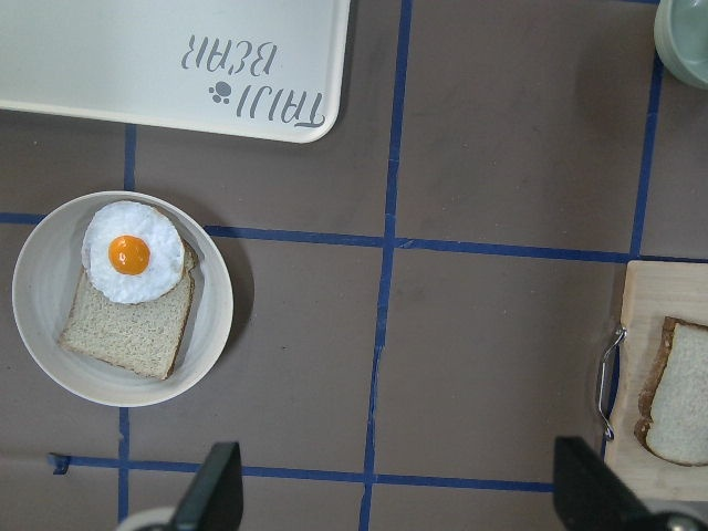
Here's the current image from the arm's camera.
the plate located at (40, 320) observed depth ... 478 millimeters.
the point at (556, 186) observed depth ... 485 millimeters.
the point at (462, 423) observed depth ... 513 millimeters.
the point at (665, 470) observed depth ... 511 millimeters.
the point at (620, 335) observed depth ... 497 millimeters.
the point at (343, 49) observed depth ... 463 millimeters.
the point at (165, 304) observed depth ... 475 millimeters.
